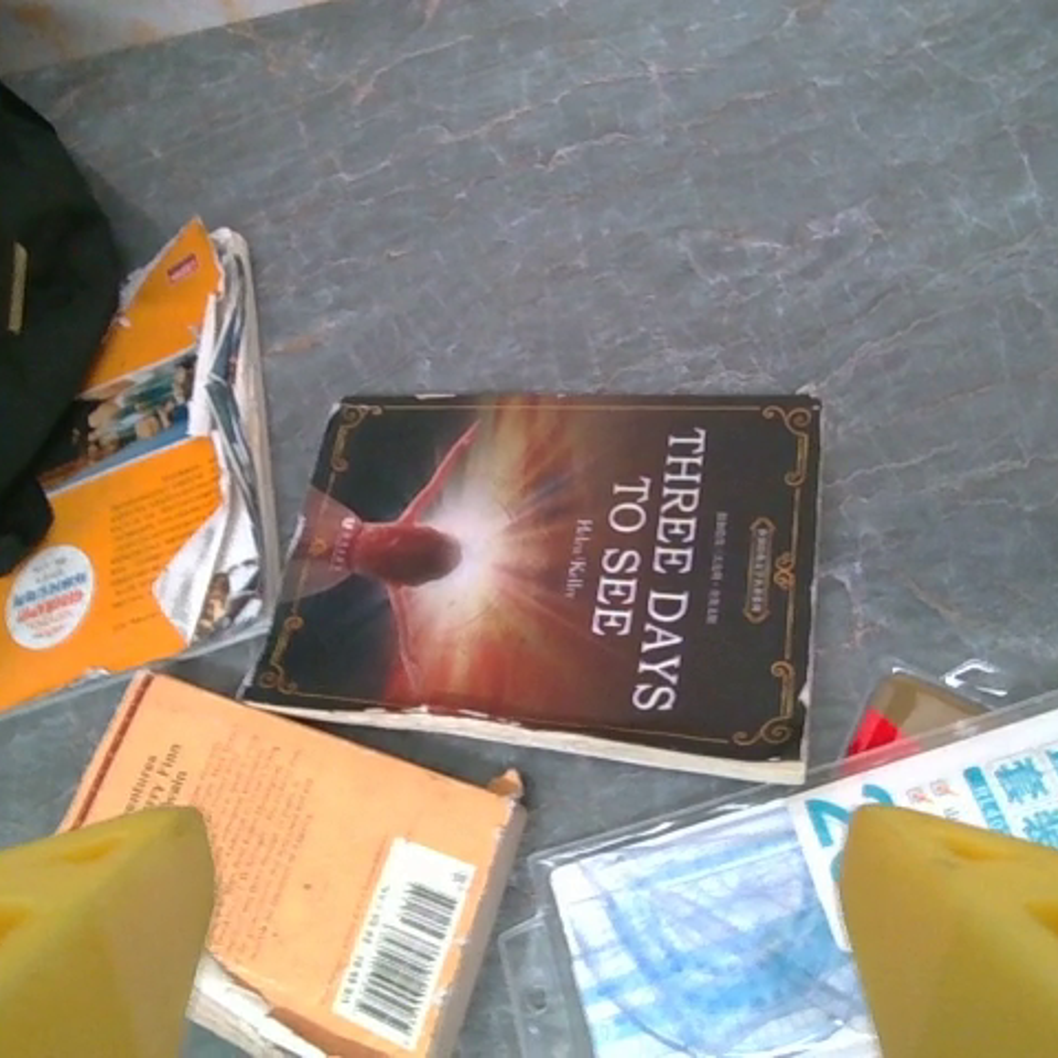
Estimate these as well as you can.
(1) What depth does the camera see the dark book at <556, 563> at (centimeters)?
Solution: 32.6 centimeters
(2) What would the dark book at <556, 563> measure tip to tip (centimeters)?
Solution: 20.8 centimeters
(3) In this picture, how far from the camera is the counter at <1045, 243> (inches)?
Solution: 13.0 inches
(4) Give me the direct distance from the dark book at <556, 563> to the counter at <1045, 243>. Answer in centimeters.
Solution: 22.6 centimeters
